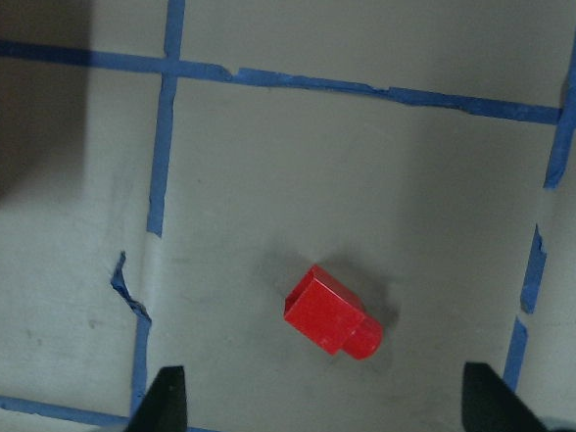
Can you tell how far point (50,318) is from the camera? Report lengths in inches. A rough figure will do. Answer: Point (50,318) sits about 12 inches away.
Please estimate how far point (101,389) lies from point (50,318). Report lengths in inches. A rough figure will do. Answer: roughly 2 inches
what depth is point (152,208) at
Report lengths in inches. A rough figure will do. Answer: Estimated at 11 inches.
